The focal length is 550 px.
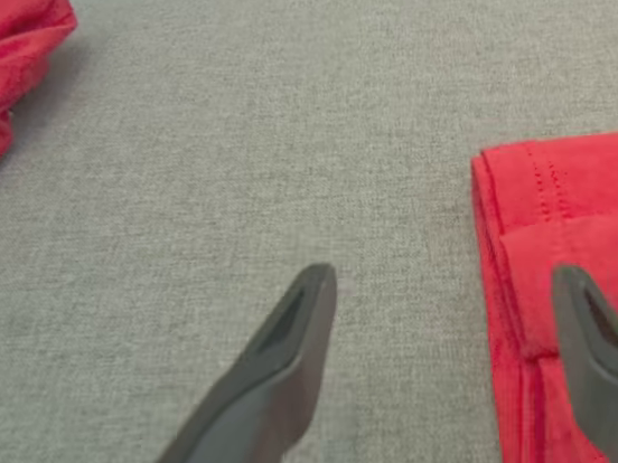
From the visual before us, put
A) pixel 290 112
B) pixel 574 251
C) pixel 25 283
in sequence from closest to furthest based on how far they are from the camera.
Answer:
pixel 574 251 → pixel 25 283 → pixel 290 112

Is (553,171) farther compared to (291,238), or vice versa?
(291,238)

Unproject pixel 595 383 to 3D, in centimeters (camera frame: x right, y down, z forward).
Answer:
(4.3, 2.3, 7.6)

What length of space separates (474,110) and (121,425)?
14.2cm

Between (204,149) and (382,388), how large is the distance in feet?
0.355

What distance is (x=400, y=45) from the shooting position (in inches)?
8.66

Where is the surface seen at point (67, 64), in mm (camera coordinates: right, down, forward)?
(-100, -70, 258)

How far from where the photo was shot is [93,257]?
7.06 inches

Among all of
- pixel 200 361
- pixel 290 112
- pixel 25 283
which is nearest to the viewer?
pixel 200 361

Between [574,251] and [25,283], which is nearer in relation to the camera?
[574,251]

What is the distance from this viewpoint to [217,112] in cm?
21.3

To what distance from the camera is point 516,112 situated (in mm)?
181

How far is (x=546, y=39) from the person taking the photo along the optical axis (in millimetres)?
204

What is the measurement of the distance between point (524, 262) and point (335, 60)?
12.4 centimetres

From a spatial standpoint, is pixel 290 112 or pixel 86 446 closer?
pixel 86 446

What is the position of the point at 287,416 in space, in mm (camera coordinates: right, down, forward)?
(-3, 28, 83)

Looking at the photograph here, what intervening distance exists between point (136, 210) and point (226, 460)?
12.9cm

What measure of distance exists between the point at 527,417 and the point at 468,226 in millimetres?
59

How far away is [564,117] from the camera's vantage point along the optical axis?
17.5 centimetres

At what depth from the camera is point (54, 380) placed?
0.156m

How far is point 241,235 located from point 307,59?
0.089 m

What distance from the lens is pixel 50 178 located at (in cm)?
20.7

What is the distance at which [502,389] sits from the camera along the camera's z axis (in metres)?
0.123
